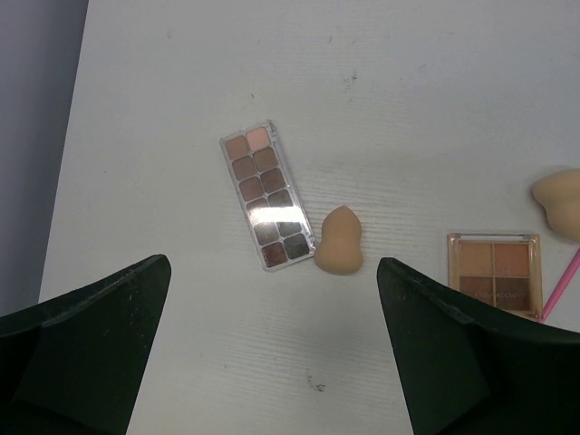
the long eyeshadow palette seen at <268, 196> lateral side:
left
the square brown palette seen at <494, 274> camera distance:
27.8 cm
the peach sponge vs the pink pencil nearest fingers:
the peach sponge
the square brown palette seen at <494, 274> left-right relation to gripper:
right
